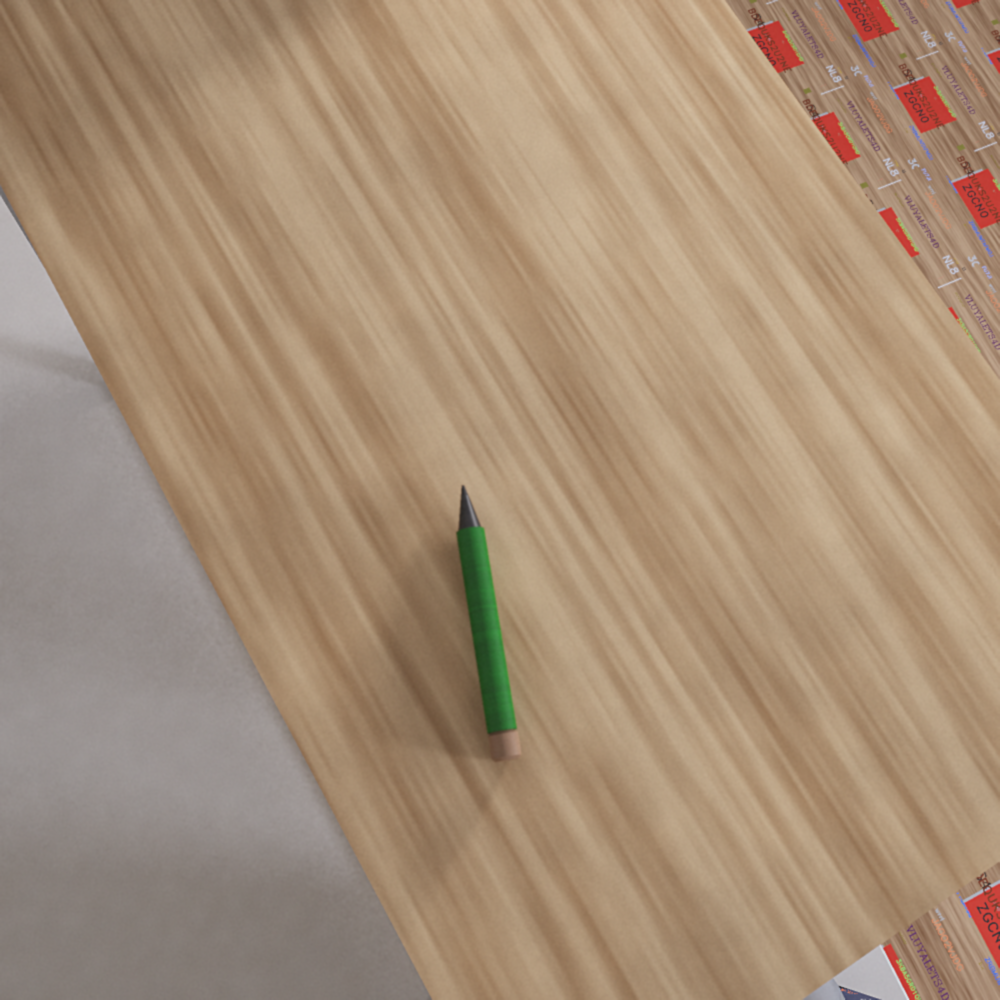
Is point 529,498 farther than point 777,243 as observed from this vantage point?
No

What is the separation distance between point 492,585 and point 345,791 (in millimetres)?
75

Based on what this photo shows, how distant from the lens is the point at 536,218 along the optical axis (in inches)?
15.55

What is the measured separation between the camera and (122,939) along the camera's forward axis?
728mm

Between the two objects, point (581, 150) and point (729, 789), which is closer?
point (729, 789)

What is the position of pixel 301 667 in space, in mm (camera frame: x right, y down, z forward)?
(-60, 51, 343)

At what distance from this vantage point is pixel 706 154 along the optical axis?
409 millimetres

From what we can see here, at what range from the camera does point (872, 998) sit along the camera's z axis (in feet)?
2.220

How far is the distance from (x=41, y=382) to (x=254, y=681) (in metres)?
0.273

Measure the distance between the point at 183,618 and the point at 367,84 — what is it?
0.482 meters

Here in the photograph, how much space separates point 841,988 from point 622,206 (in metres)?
0.552

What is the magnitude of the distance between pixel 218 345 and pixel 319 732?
5.12 inches

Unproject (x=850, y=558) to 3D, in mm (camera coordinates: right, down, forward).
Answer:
(115, 19, 370)

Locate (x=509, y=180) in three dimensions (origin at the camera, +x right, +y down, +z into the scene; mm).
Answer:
(3, -112, 398)

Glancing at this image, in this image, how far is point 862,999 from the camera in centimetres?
67.3

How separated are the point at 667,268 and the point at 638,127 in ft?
0.186

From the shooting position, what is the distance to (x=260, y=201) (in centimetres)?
38.7

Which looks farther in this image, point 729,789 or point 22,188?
point 22,188

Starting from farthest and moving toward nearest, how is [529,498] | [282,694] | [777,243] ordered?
[777,243] > [529,498] > [282,694]

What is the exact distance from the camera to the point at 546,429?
373 mm

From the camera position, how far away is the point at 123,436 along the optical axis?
82.3cm

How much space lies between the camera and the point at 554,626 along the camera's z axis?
0.354m

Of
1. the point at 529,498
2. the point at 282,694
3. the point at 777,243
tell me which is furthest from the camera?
the point at 777,243
